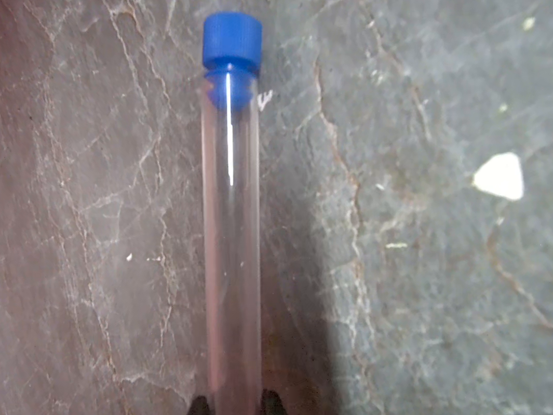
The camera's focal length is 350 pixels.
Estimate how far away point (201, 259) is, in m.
0.120
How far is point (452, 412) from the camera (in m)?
0.080
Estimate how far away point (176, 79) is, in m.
0.120
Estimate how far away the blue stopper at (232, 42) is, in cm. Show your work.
Actual size ≈ 1.5 cm
Edge pixels: (203, 41), (261, 44)
Size in pixels = √((261 - 203)² + (44 - 41)²) = 58 px
Depth = focal length · actual size / size in pixels = 350 · 1.5 / 58 = 9.1 cm
